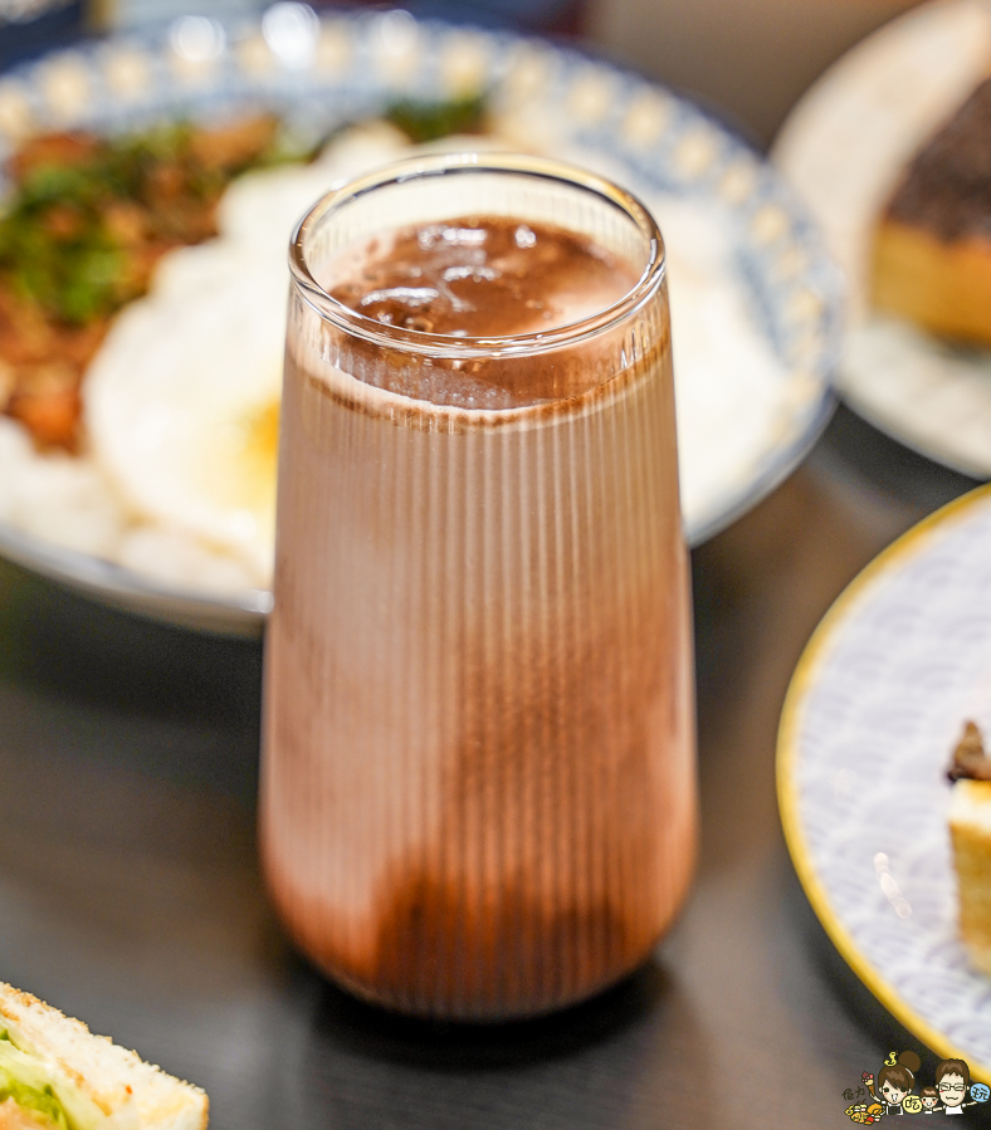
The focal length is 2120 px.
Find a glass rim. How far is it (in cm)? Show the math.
Position in the image: (474, 343)
Edges: (289, 260), (663, 257)
Size in the image = √((663 - 289)² + (260 - 257)²) = 374 px
Actual size ≈ 5.7 cm
Depth = focal length · actual size / size in the image = 2120 · 5.7 / 374 = 32.3 cm
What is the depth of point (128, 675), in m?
0.449
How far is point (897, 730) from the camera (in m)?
0.408
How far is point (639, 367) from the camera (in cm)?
32.4
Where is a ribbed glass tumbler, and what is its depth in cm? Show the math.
Position in the image: (481, 626)
Edges: (481, 161), (481, 1016)
Size in the image = 1016 - 161 = 855 px
Actual size ≈ 13.6 cm
Depth = focal length · actual size / size in the image = 2120 · 13.6 / 855 = 33.7 cm
